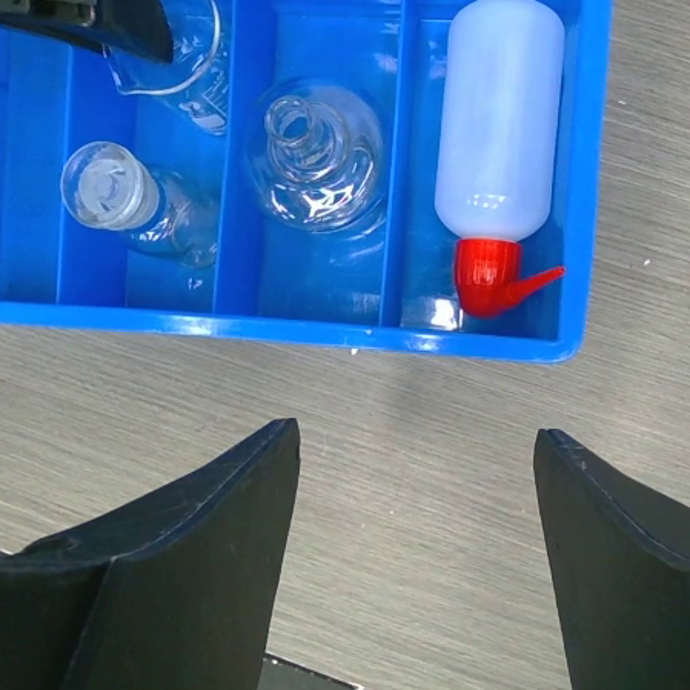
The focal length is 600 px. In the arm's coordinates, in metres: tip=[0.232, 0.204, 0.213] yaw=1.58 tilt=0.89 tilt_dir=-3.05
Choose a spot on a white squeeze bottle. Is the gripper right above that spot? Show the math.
White squeeze bottle: at (500, 123)
Where the gripper would land: (453, 403)
Gap right in the picture ≈ 0.024 m
Gap up in the picture ≈ 0.137 m
Picture right, in the arm's axes = (cos(yaw), sin(yaw)) = (cos(1.58), sin(1.58)) = (-0.009, 1.000)
Picture up, in the arm's axes = (-sin(yaw), cos(yaw)) = (-1.000, -0.009)
Move = gap right * picture right + gap up * picture up = 0.024 * (-0.009, 1.000) + 0.137 * (-1.000, -0.009) = (-0.137, 0.023) m
Target = tip + move = (0.232, 0.204) + (-0.137, 0.023) = (0.095, 0.227) m
Length of the move = sqrt((-0.137)^2 + 0.023^2) = 0.139 m
Lined up (within 0.02 m)? 0.139 >= 0.02, so no
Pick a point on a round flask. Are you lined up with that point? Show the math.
Round flask: at (314, 146)
Where the gripper would land: (453, 403)
Gap right in the picture ≈ -0.062 m
Gap up in the picture ≈ 0.123 m
Picture right, in the arm's axes = (cos(yaw), sin(yaw)) = (cos(1.58), sin(1.58)) = (-0.009, 1.000)
Picture up, in the arm's axes = (-sin(yaw), cos(yaw)) = (-1.000, -0.009)
Move = gap right * picture right + gap up * picture up = -0.062 * (-0.009, 1.000) + 0.123 * (-1.000, -0.009) = (-0.122, -0.063) m
Target = tip + move = (0.232, 0.204) + (-0.122, -0.063) = (0.110, 0.141) m
Length of the move = sqrt((-0.122)^2 + (-0.063)^2) = 0.137 m
Lined up (within 0.02 m)? 0.137 >= 0.02, so no
